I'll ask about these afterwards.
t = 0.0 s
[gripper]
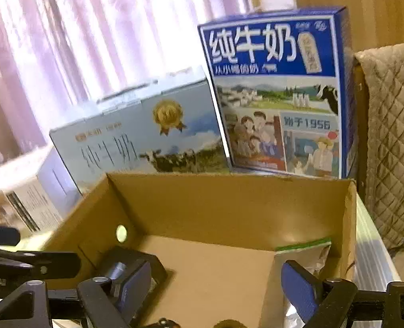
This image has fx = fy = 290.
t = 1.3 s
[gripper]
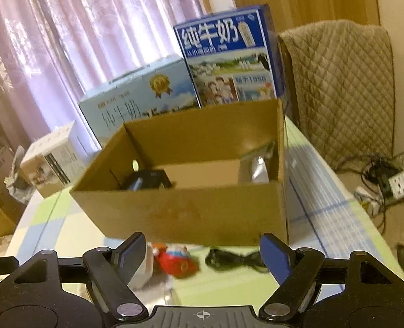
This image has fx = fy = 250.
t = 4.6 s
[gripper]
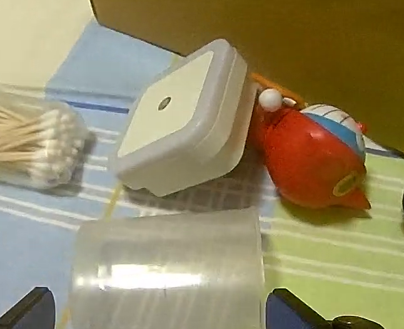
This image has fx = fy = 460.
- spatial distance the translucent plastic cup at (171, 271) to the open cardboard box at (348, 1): 129 mm.
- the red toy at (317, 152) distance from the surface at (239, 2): 86 mm.
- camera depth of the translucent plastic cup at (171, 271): 159 mm.
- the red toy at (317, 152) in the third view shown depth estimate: 185 mm.
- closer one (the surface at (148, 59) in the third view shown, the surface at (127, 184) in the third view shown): The surface at (127, 184) in the third view shown.
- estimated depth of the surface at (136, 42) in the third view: 292 mm.
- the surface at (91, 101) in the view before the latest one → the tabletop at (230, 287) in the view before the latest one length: 499 mm.
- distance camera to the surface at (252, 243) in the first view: 393 mm.
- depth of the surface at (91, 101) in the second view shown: 548 mm.
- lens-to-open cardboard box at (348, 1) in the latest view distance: 181 mm.
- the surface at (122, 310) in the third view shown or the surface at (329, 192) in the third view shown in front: The surface at (122, 310) in the third view shown.
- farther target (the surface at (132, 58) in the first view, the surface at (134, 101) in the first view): The surface at (132, 58) in the first view.
